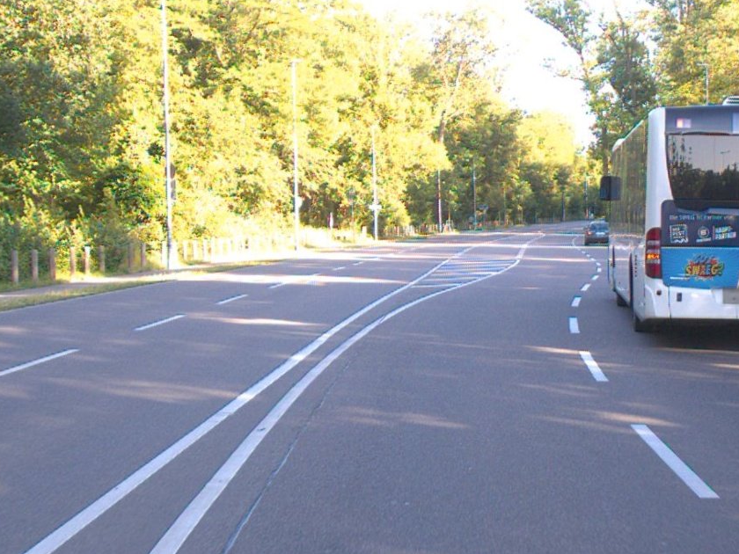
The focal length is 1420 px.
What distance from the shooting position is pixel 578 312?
2435 cm

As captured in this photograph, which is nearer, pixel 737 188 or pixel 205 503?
pixel 205 503

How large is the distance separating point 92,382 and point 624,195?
12241mm

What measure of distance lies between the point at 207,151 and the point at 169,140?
28.6ft

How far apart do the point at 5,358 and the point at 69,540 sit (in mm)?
9661

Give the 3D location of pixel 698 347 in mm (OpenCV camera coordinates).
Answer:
(4154, 853, 17807)

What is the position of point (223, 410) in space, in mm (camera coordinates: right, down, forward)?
(-1216, 1055, 12006)

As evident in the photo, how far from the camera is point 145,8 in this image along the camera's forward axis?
64.2 meters

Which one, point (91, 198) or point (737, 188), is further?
point (91, 198)

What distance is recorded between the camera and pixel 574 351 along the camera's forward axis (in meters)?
17.3

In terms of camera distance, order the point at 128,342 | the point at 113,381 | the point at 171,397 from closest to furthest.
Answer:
1. the point at 171,397
2. the point at 113,381
3. the point at 128,342

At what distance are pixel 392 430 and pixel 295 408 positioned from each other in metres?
1.54

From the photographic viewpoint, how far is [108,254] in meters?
45.9

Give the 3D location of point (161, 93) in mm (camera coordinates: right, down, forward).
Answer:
(-8933, -7541, 61662)

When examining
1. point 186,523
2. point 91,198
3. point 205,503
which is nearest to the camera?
point 186,523

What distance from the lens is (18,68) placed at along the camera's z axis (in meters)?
38.0

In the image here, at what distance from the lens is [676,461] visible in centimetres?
937

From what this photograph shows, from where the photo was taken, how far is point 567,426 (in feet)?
35.8

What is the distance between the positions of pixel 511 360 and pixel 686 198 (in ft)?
8.94

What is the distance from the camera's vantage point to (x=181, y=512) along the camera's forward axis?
7787mm

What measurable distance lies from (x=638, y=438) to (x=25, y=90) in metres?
31.6

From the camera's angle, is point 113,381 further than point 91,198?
No

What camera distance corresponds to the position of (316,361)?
1592 centimetres
